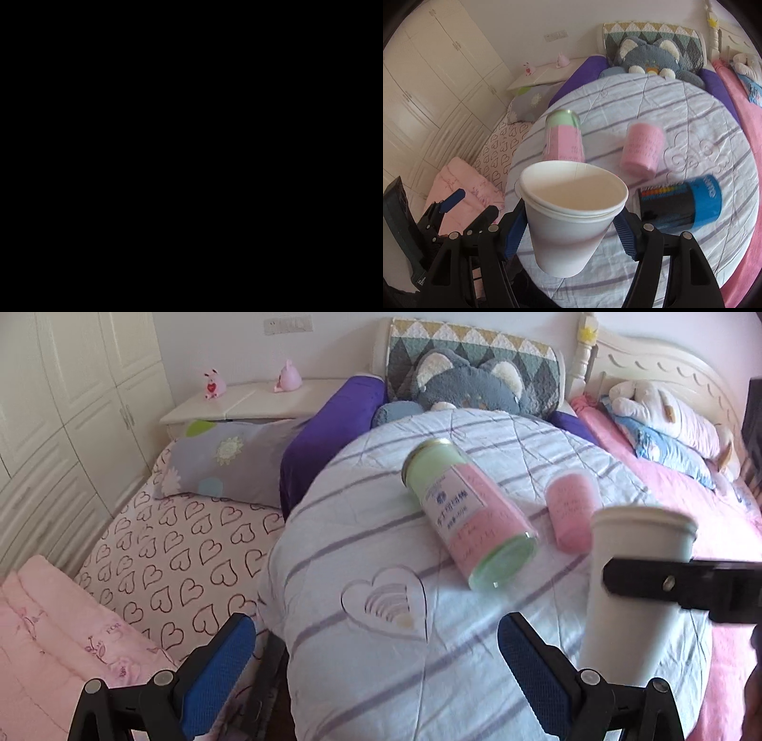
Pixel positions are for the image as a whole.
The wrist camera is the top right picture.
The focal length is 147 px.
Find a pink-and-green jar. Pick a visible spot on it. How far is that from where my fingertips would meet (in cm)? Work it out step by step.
Where the fingertips would meet: pixel (571, 203), depth ≈ 12.9 cm
Pink-and-green jar: pixel (564, 140), depth ≈ 21.3 cm
Ahead = object depth − fingertip depth = 21.3 − 12.9 = 8.4 cm
Right of the fingertips ≈ -0.9 cm
Down from the fingertips ≈ -6.9 cm
Straight-line distance = √(ahead² + right² + down²) = √(8.4² + (-0.9)² + (-6.9)²) = 10.9 cm
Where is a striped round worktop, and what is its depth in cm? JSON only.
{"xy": [691, 113], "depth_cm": 21.2}
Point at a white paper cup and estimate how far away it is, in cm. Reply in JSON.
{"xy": [570, 213], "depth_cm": 7.3}
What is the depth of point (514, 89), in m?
1.334
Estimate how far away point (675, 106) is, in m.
0.235
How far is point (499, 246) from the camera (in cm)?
6.2
